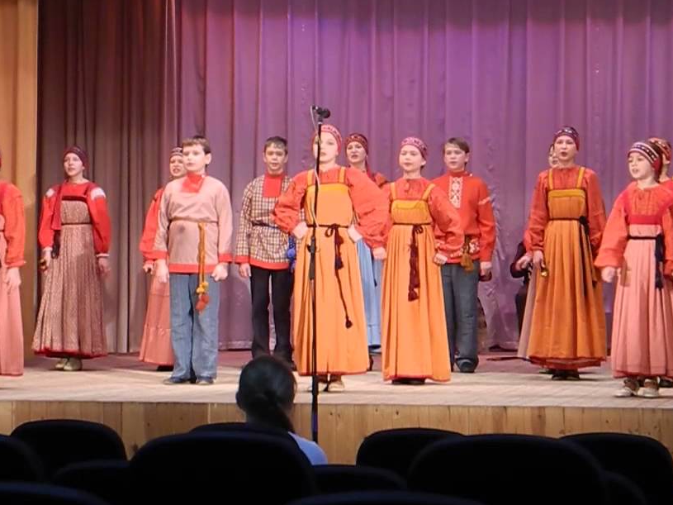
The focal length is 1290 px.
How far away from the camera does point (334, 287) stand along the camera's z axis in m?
7.97

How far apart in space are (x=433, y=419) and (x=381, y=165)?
6048 mm

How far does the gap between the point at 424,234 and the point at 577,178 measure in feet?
3.66

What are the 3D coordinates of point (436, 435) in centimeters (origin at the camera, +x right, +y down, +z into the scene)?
(29, 52, 367)

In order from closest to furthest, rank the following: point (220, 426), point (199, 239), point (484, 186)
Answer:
point (220, 426)
point (199, 239)
point (484, 186)

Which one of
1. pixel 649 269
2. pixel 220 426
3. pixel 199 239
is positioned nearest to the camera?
pixel 220 426

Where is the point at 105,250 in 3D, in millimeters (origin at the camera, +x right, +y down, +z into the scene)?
(-1766, -20, 9941)

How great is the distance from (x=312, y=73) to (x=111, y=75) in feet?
6.22

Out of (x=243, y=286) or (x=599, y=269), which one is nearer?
(x=599, y=269)

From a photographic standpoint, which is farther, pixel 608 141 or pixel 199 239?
pixel 608 141

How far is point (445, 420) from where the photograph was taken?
21.1 ft

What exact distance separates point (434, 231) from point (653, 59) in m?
3.66

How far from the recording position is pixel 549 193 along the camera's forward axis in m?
8.60

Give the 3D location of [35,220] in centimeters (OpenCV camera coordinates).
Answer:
(-255, -27, 1106)

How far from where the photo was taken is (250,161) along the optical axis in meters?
12.4

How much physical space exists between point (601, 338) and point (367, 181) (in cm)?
194

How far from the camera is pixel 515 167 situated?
39.4 ft

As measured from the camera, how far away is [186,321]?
840 centimetres

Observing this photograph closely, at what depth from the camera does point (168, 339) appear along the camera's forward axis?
9259 mm

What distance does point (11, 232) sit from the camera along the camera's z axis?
8.00m

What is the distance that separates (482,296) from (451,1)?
279 centimetres

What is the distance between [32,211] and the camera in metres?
10.9

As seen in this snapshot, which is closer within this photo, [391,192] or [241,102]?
[391,192]
